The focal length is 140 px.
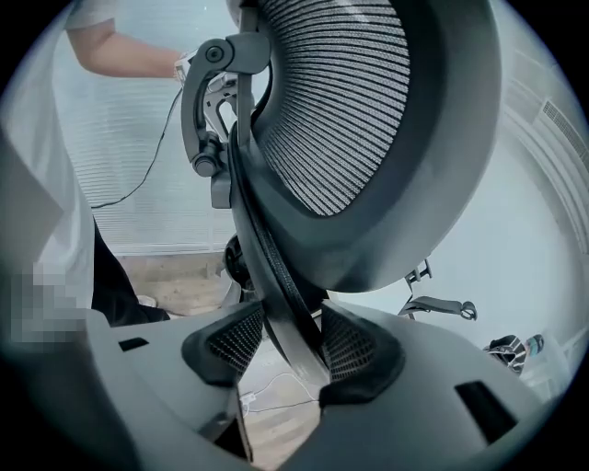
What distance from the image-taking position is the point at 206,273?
0.954 m

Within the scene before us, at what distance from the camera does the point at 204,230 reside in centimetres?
87.9

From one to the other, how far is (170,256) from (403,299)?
1618mm

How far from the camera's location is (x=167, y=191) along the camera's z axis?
64.6cm

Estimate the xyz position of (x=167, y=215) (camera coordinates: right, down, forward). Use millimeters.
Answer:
(-840, -114, 726)

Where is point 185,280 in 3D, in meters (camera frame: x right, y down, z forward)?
(-0.820, 0.353, 0.852)

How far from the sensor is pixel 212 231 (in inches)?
35.38

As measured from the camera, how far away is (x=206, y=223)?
842 mm

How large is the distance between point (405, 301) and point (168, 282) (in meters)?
1.551

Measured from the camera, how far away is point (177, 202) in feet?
2.323

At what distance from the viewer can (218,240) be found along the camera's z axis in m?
0.977

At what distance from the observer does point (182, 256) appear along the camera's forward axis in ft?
3.049

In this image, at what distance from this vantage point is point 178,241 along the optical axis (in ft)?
2.851

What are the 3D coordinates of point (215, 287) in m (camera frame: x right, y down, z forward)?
(-0.599, 0.412, 0.929)
